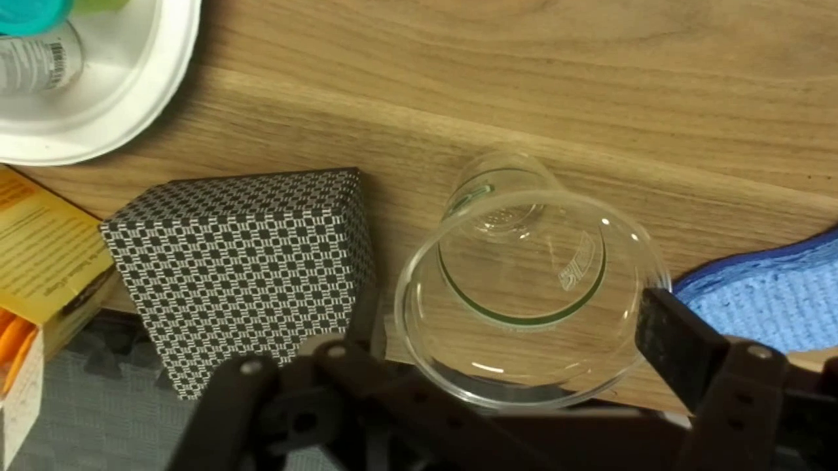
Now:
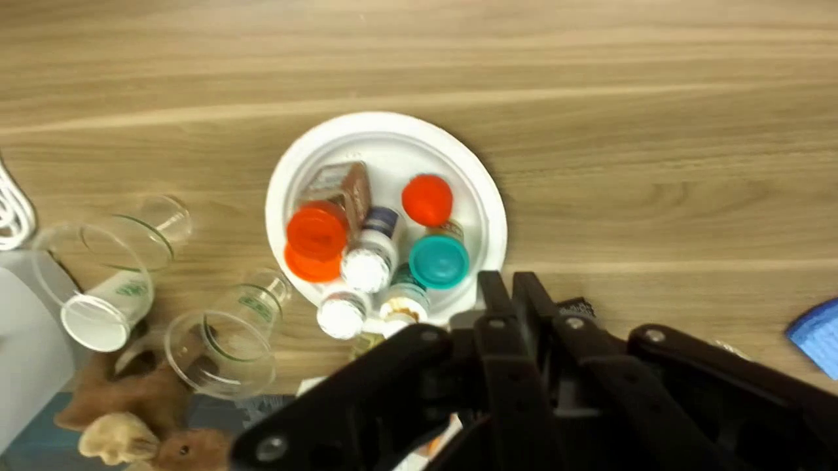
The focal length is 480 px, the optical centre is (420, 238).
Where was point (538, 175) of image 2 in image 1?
out of view
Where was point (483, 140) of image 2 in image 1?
out of view
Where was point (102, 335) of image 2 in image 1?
out of view
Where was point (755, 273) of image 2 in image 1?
[639, 182]
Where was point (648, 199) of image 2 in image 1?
out of view
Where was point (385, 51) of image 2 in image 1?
out of view
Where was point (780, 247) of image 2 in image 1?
[688, 142]
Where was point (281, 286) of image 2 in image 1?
out of view
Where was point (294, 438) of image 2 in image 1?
on the gripper
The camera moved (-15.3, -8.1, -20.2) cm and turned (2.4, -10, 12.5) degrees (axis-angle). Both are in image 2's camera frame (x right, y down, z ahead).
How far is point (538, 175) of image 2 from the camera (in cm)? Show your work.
Same point in image 1: out of view, so can't triangulate
Estimated depth ≈ 41.7 cm
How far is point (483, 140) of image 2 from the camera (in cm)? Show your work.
Same point in image 1: out of view, so can't triangulate
Estimated depth ≈ 40.8 cm
